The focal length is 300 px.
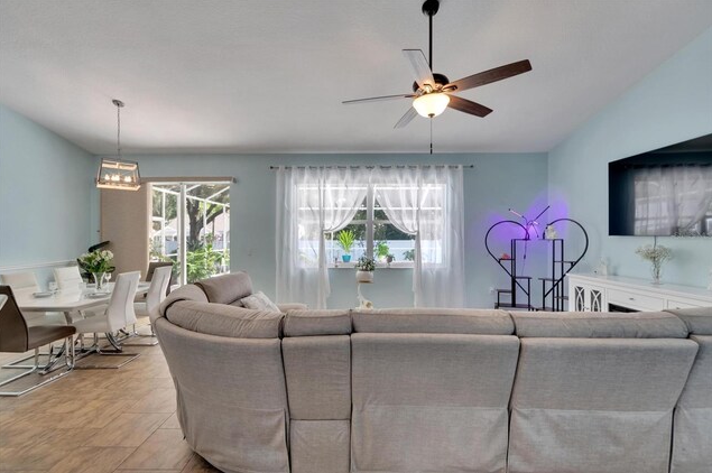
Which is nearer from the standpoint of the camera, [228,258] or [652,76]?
[652,76]

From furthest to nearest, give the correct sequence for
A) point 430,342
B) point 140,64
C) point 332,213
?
1. point 332,213
2. point 140,64
3. point 430,342

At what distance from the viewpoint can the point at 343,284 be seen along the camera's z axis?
487 centimetres

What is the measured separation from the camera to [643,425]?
1443mm

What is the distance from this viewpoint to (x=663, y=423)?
1.45m

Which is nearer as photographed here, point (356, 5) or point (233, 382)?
point (233, 382)

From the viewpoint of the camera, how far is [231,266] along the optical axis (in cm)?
491

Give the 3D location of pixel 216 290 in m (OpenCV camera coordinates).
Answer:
(-1.10, 0.43, 2.40)

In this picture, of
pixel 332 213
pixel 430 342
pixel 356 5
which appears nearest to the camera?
pixel 430 342

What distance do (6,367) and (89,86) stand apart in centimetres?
298

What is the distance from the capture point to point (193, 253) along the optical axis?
18.0ft

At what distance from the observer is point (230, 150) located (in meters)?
4.81

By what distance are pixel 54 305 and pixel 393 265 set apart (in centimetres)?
391

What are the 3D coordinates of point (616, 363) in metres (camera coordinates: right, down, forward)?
(1.19, 0.58, 1.39)

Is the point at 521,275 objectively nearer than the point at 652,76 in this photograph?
No

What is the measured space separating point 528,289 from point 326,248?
3.03 m

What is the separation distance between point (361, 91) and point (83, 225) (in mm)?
4912

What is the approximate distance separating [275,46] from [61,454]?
130 inches

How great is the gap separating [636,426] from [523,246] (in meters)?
3.70

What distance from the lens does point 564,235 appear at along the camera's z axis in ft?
14.8

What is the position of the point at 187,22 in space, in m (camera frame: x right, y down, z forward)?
(-1.38, -1.75, 2.48)

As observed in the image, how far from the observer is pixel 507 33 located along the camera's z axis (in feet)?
8.38

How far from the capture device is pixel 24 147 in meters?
4.03
